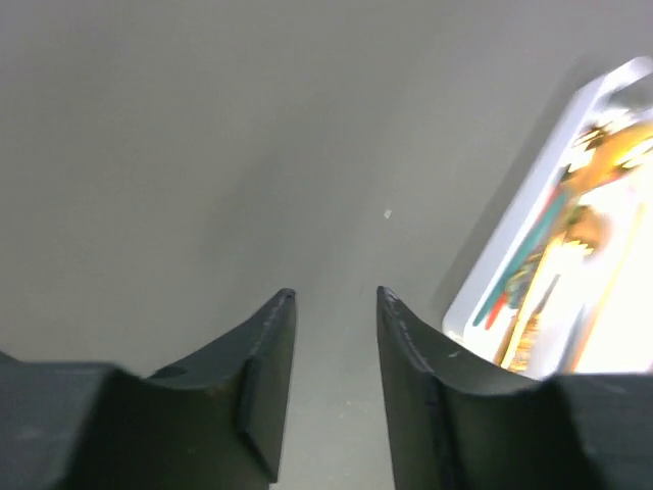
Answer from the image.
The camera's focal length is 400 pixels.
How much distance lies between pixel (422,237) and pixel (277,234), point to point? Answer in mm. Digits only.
116
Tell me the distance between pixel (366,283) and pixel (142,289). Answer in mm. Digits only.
163
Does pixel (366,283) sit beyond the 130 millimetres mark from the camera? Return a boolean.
True
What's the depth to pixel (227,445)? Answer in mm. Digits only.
61
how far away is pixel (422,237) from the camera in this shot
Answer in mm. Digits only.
320
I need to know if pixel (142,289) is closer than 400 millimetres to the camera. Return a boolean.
True
